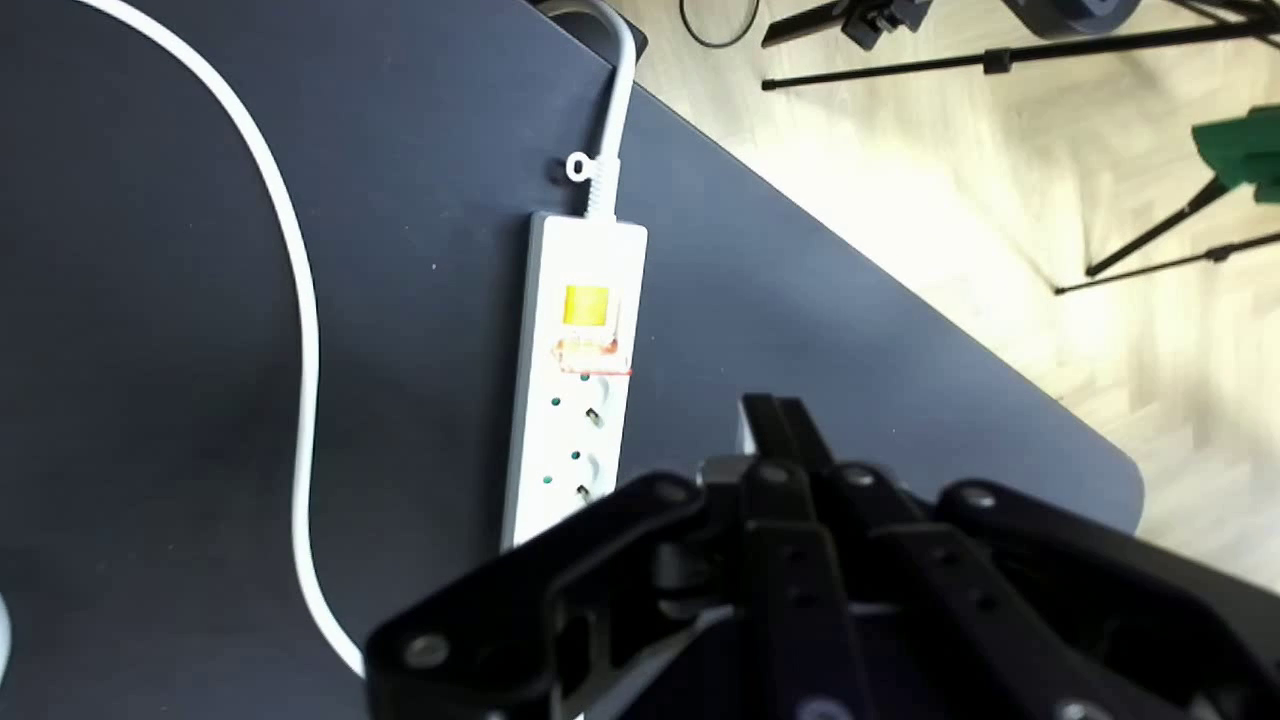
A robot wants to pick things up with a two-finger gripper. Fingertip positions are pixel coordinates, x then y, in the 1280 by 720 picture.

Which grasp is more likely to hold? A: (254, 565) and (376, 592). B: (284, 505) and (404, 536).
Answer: A

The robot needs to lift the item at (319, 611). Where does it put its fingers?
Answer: [[287, 593], [350, 563]]

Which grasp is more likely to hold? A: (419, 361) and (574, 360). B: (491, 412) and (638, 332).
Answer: B

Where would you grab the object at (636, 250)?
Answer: [[495, 384], [634, 389]]

